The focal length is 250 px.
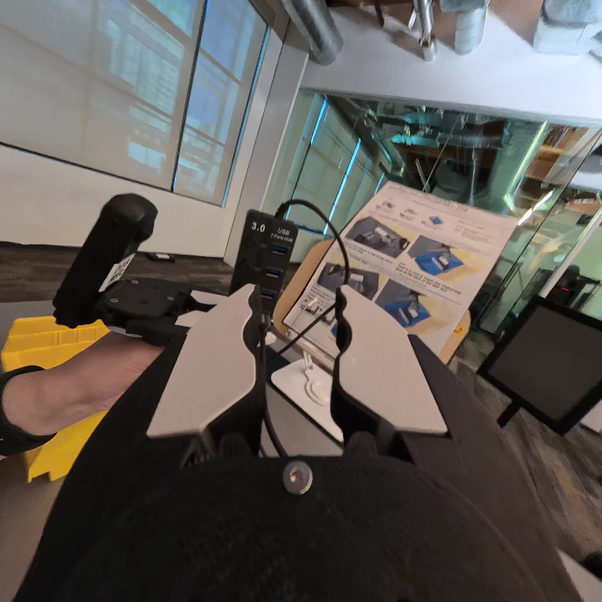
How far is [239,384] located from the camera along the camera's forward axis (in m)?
0.07

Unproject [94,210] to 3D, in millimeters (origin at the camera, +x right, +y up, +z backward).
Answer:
(-1902, 835, -2330)

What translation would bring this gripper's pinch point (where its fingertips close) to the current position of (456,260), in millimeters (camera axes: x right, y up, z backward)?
(290, 68, -324)

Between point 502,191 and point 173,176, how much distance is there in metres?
5.77

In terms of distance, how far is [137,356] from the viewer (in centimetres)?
21.1

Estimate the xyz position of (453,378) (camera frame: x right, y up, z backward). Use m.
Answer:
(0.046, -0.023, -0.076)

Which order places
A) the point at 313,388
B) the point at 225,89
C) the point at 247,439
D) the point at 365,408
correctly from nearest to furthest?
1. the point at 365,408
2. the point at 247,439
3. the point at 313,388
4. the point at 225,89

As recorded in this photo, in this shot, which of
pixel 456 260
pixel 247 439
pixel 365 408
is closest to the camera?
pixel 365 408

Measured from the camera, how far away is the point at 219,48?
8.425ft

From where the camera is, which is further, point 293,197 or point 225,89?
point 293,197

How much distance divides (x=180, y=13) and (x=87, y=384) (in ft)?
11.18

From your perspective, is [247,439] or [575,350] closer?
[247,439]

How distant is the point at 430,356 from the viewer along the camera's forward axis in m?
0.08

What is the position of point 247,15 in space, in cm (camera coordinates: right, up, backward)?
(-55.7, 295.5, -261.4)

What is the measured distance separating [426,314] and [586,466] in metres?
3.17

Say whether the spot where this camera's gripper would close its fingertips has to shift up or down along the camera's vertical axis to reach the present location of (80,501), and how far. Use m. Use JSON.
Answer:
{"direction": "down", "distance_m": 0.046}

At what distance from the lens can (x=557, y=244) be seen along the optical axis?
4.25 metres

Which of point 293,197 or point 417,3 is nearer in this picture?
point 417,3

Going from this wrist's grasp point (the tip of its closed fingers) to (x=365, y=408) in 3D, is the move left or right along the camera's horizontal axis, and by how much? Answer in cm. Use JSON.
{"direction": "right", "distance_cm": 1.9}

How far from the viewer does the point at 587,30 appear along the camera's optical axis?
164.9 centimetres

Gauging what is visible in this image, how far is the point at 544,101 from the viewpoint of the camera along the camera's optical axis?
1938 mm

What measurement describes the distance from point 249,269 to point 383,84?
10.702 ft

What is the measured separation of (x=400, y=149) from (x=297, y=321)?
573.9 centimetres

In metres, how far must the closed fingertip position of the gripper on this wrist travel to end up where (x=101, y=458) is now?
0.11

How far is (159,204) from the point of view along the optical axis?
9.042 ft

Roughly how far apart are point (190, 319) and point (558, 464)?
10.321ft

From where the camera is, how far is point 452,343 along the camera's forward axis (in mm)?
426
